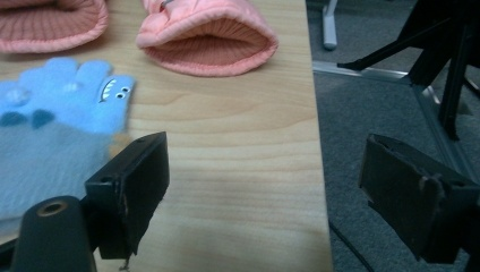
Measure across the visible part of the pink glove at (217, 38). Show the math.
Real size: about 9.8 cm
Opposite edges: (137, 38), (276, 38)
Apparent size = 276 - 137 = 139 px
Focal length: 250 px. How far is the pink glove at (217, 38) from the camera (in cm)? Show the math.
Depth = focal length * real size / apparent size = 250 * 9.8 / 139 = 17.6 cm
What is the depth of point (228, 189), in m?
0.127
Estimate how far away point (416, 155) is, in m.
0.073
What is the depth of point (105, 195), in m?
0.061
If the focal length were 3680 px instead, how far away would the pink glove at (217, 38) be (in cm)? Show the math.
Depth = focal length * real size / apparent size = 3680 * 9.8 / 139 = 259.5 cm
